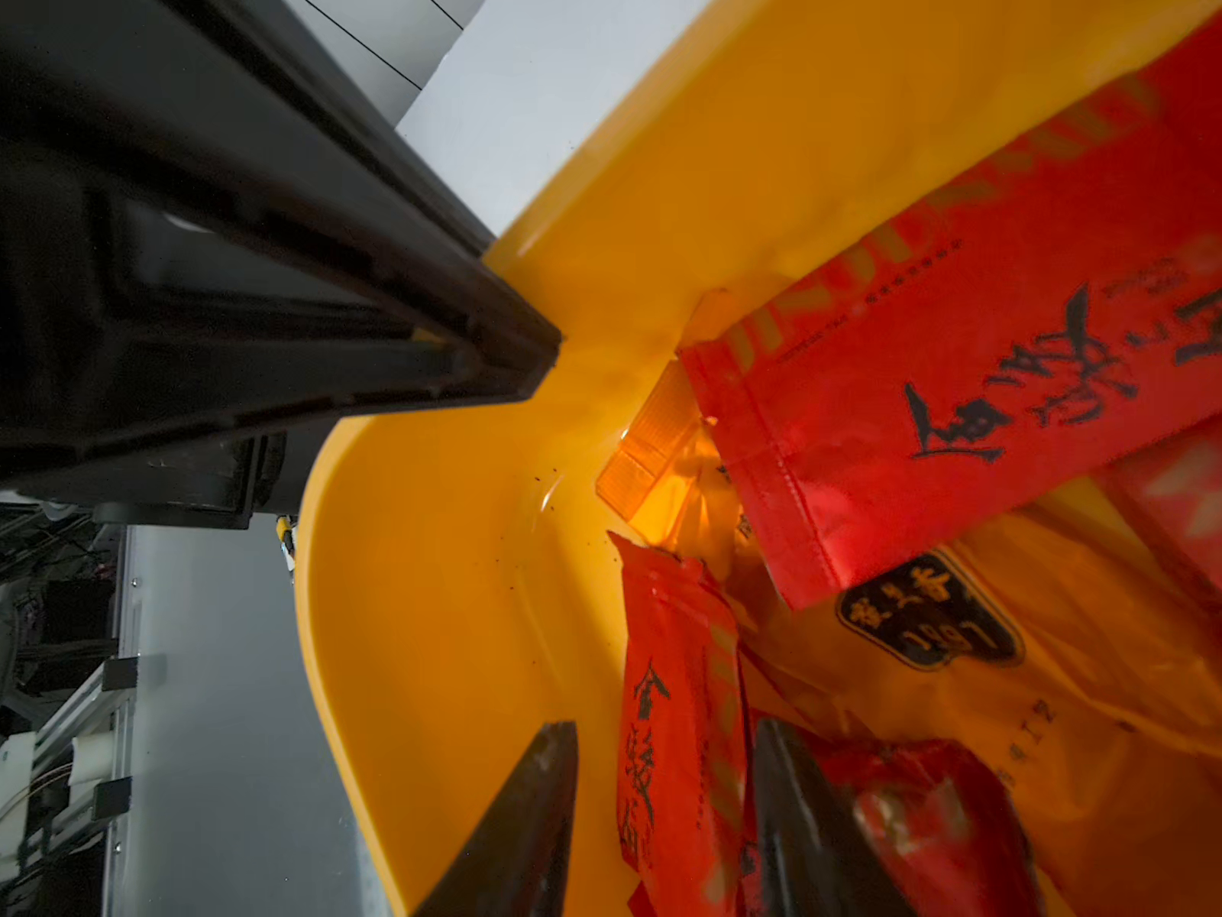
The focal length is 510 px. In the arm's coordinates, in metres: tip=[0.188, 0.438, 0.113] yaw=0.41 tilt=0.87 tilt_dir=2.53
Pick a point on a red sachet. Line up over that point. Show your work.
Red sachet: pixel (676, 634)
Going straight down, the gripper lands at: (709, 735)
Gap right in the picture ≈ -0.008 m
Gap up in the picture ≈ 0.019 m
Picture right, in the arm's axes = (cos(yaw), sin(yaw)) = (cos(0.41), sin(0.41)) = (0.917, 0.399)
Picture up, in the arm's axes = (-sin(yaw), cos(yaw)) = (-0.399, 0.917)
Move = gap right × picture right + gap up × picture up = -0.008 × (0.917, 0.399) + 0.019 × (-0.399, 0.917) = (-0.015, 0.014) m
Target = tip + move = (0.188, 0.438) + (-0.015, 0.014) = (0.173, 0.452) m
Distance to move = √((-0.015)² + 0.014²) = 0.021 m
Lined up already (within 0.02 m)? 0.021 ≥ 0.02, so no
